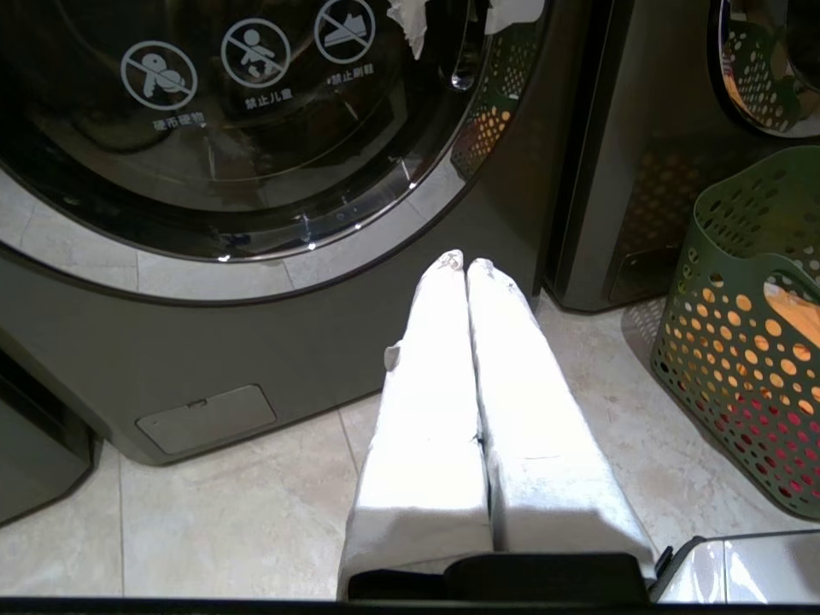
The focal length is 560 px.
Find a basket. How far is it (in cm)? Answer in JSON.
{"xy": [773, 376], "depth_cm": 60.6}
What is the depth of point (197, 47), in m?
0.416
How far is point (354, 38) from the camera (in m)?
0.455
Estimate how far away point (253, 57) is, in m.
0.437
